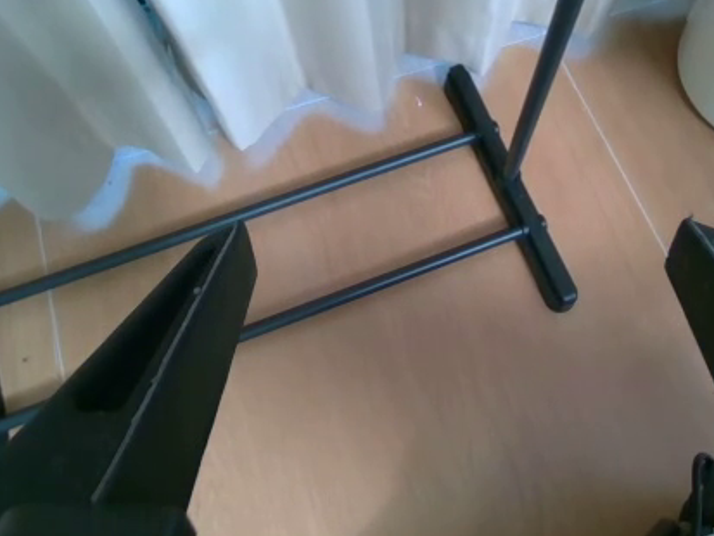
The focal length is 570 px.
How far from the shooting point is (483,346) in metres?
0.759

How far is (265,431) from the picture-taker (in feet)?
2.459

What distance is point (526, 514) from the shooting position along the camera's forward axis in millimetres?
687

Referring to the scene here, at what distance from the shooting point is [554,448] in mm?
709

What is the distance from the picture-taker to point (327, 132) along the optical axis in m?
0.889

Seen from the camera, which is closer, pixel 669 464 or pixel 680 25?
pixel 669 464

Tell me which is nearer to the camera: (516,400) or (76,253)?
(516,400)

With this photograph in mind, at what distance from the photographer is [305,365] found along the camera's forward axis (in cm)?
77.3

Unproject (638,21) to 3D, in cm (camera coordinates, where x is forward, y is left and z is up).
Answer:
(91.0, -47.9, 42.0)

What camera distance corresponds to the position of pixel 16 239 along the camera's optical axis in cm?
86.6

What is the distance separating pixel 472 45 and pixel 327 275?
1.294ft

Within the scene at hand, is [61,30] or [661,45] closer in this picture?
[61,30]

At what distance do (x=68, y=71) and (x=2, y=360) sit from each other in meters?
0.395

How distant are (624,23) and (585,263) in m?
0.448

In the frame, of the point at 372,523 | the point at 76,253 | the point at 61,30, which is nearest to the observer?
the point at 61,30

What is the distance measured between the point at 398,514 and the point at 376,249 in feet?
1.151

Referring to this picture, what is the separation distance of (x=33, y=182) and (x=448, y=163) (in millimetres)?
551

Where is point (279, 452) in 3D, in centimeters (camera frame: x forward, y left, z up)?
(74.0, 9.6, -23.3)

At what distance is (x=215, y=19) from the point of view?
62.8 centimetres

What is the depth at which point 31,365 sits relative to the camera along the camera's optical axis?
80.4 cm

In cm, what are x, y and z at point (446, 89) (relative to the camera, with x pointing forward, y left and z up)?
(88.6, -14.3, 28.4)

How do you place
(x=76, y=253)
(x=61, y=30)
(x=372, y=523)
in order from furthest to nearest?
(x=76, y=253)
(x=372, y=523)
(x=61, y=30)

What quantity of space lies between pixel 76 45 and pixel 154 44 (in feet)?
0.249
